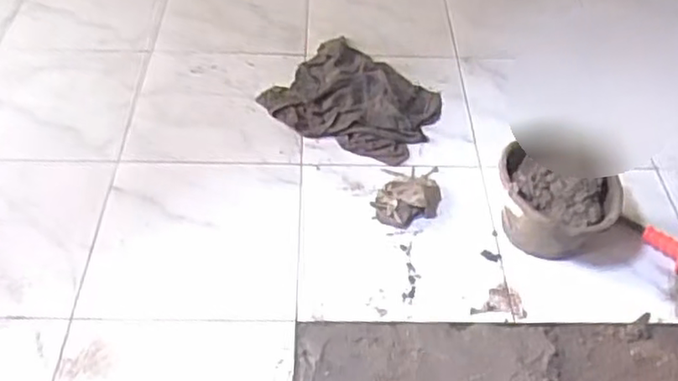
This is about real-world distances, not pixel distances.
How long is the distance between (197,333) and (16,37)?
111.8 centimetres

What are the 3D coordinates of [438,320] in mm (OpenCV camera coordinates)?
(184, 241, 1228)

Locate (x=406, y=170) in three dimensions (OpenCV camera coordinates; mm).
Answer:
(151, -44, 1489)

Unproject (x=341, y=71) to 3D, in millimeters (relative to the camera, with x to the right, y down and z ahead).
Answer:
(5, -309, 1732)

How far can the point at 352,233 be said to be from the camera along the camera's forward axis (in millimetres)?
1355

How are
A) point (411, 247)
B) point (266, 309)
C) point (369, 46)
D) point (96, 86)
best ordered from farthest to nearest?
point (369, 46) > point (96, 86) > point (411, 247) > point (266, 309)

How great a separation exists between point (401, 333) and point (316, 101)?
0.663 metres

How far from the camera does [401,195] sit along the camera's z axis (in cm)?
136.2

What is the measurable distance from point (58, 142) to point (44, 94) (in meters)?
0.196

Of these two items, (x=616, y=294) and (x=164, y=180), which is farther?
(x=164, y=180)

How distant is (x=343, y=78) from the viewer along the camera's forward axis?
171.1 centimetres

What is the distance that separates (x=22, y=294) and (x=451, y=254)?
0.817 metres

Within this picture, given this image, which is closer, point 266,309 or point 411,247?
point 266,309

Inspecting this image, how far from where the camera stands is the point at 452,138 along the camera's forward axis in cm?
155.6

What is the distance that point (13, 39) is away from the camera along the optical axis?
5.931ft

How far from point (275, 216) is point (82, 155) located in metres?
0.488

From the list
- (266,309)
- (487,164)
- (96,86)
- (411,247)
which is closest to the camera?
(266,309)

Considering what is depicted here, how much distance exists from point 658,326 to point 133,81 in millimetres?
1306

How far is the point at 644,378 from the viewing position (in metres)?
1.180

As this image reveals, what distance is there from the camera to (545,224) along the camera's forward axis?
1.247 meters

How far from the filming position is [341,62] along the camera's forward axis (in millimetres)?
1747

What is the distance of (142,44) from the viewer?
1830 millimetres

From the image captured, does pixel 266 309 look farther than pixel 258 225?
No
